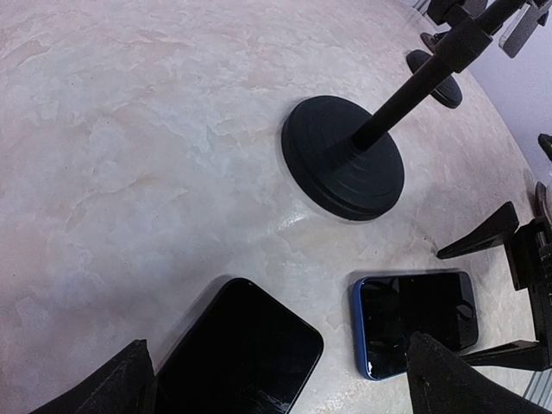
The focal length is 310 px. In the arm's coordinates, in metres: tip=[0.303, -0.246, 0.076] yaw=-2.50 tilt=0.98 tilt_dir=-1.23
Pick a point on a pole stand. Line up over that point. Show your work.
Pole stand: at (354, 183)
Spot straight below the gripper: (233, 354)
Error right in the picture ≈ 0.081 m
Error up in the picture ≈ 0.114 m
Picture right, in the arm's axes = (cos(yaw), sin(yaw)) = (cos(-2.50), sin(-2.50)) = (-0.801, -0.598)
Picture up, in the arm's axes = (-sin(yaw), cos(yaw)) = (0.598, -0.801)
Move = error right * picture right + error up * picture up = 0.081 * (-0.801, -0.598) + 0.114 * (0.598, -0.801) = (0.003, -0.140) m
Target = tip + move = (0.303, -0.246) + (0.003, -0.140) = (0.306, -0.386) m
Length of the move = sqrt(0.003^2 + (-0.140)^2) = 0.140 m
Lined up before the move (within 0.02 m)? 0.140 >= 0.02, so no
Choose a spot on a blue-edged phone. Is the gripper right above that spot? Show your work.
Blue-edged phone: at (434, 304)
Spot straight below the gripper: (233, 354)
Error right in the picture ≈ 0.160 m
Error up in the picture ≈ 0.028 m
Picture right, in the arm's axes = (cos(yaw), sin(yaw)) = (cos(-2.50), sin(-2.50)) = (-0.801, -0.598)
Picture up, in the arm's axes = (-sin(yaw), cos(yaw)) = (0.598, -0.801)
Move = error right * picture right + error up * picture up = 0.160 * (-0.801, -0.598) + 0.028 * (0.598, -0.801) = (-0.111, -0.118) m
Target = tip + move = (0.303, -0.246) + (-0.111, -0.118) = (0.192, -0.364) m
Length of the move = sqrt((-0.111)^2 + (-0.118)^2) = 0.162 m
Lined up (within 0.02 m)? 0.162 >= 0.02, so no
